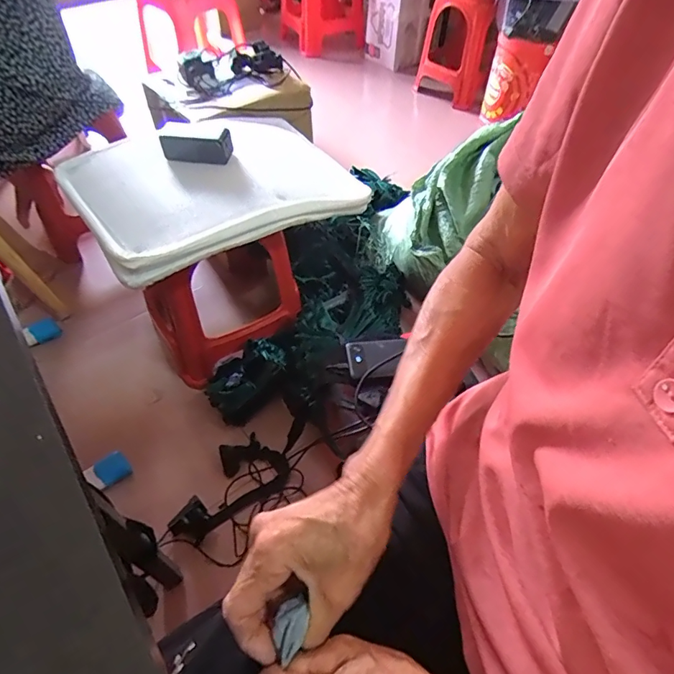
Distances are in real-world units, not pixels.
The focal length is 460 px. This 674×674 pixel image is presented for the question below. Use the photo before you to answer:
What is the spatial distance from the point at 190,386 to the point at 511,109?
66.95 inches

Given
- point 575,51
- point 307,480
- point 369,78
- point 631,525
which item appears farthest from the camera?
point 369,78

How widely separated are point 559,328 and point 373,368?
476 millimetres

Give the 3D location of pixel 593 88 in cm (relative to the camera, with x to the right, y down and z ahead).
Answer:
(11.9, -11.5, 21.3)

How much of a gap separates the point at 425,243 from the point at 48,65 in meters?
0.967

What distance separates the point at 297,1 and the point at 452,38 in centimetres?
84.3

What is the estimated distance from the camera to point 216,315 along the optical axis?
1332 mm

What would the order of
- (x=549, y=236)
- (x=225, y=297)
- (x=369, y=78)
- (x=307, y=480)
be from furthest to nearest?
(x=369, y=78), (x=225, y=297), (x=307, y=480), (x=549, y=236)

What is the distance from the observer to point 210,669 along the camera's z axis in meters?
0.300

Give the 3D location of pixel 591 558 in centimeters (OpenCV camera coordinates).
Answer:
(11.5, 10.0, 20.7)

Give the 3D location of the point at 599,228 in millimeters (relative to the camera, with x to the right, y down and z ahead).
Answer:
(117, -49, 204)

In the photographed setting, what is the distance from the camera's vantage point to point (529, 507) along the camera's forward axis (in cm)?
25.3

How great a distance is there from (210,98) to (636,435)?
119.4 centimetres

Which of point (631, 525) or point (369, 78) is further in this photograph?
point (369, 78)

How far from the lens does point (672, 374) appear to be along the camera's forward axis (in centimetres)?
17.2

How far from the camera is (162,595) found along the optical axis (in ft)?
2.746

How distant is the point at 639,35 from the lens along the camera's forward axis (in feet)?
0.621

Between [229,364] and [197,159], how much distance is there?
0.468 meters

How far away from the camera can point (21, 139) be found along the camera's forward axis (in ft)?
3.878

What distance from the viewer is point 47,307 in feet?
4.304

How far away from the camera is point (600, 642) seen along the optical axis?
0.717 ft

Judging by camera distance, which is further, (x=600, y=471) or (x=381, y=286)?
(x=381, y=286)
